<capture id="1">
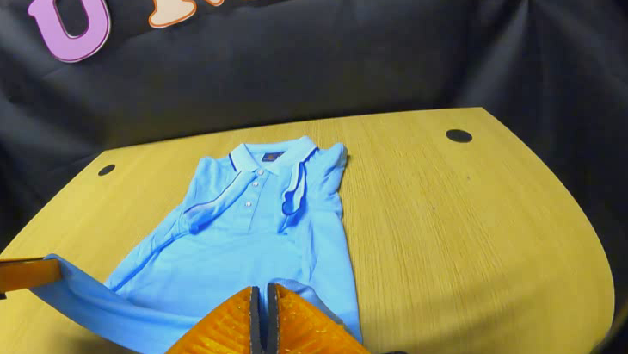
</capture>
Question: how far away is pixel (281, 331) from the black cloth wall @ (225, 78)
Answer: Around 58.0 cm, point to point.

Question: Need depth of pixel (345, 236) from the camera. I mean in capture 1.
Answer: Its depth is about 32.2 cm.

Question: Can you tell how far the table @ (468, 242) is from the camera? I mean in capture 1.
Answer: It's roughly 29.3 cm from the lens.

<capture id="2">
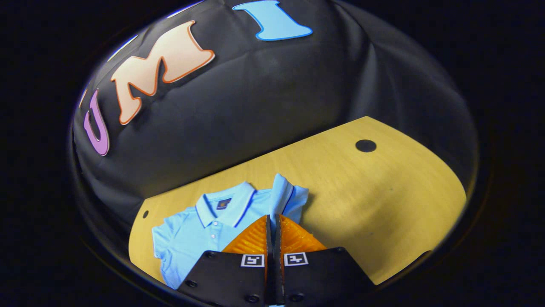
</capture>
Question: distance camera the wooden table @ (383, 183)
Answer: Roughly 18.6 cm from the viewpoint.

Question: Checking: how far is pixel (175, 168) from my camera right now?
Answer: Roughly 36.7 cm from the viewpoint.

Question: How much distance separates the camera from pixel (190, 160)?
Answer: About 36.5 cm.

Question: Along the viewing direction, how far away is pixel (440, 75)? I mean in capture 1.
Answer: Somewhere near 58.0 cm.

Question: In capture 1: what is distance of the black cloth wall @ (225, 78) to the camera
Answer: About 54.7 cm.

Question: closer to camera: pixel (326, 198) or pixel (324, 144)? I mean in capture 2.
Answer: Pixel (326, 198) is closer.

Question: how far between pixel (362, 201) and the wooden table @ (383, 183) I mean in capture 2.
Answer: Looks like 6.2 cm.

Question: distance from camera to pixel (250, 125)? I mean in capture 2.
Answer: 35.0 cm or so.

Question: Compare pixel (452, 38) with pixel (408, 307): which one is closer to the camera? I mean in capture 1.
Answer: Pixel (408, 307) is nearer.

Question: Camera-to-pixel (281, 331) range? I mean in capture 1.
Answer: It's about 9.7 cm away.

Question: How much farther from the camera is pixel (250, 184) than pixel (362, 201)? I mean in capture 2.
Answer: Something like 13.6 cm.

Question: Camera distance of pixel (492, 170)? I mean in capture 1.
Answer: Its depth is about 40.0 cm.

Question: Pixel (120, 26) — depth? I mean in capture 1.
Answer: About 41.2 cm.

